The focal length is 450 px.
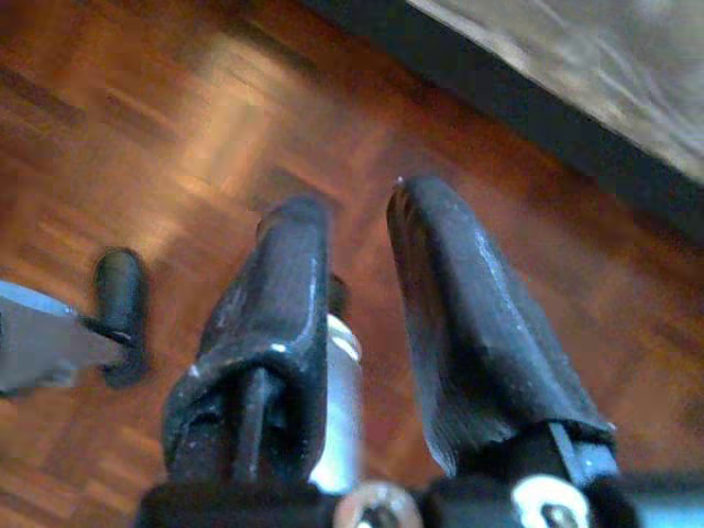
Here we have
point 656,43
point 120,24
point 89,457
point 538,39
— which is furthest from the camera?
point 89,457

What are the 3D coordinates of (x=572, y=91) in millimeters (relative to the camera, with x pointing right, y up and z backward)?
(254, 193, -499)

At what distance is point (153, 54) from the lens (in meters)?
0.617

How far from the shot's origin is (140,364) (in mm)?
663

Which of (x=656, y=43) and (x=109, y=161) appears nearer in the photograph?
(x=656, y=43)

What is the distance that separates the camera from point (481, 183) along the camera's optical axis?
2.143ft

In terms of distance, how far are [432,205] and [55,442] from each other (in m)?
0.844

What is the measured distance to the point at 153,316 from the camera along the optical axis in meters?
0.671

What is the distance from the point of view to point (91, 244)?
654 mm

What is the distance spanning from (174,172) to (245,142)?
113 mm

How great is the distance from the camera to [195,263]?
2.164 feet

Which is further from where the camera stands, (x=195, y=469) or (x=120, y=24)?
(x=120, y=24)

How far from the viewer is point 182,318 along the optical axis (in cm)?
67.1

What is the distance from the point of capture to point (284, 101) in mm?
629

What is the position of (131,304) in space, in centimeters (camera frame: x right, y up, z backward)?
(-30.7, -6.1, -61.9)

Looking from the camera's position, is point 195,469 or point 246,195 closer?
point 195,469

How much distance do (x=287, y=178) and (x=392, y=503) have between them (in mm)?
616

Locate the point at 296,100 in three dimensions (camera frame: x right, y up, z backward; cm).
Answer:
(-7.7, 22.9, -62.9)

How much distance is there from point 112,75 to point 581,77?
1.993 feet

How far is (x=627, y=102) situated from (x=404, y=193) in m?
0.509

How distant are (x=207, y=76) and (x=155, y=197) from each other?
0.189 meters

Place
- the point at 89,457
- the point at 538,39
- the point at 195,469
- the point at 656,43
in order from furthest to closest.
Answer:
1. the point at 89,457
2. the point at 538,39
3. the point at 656,43
4. the point at 195,469

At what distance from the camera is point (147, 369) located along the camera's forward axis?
26.75 inches
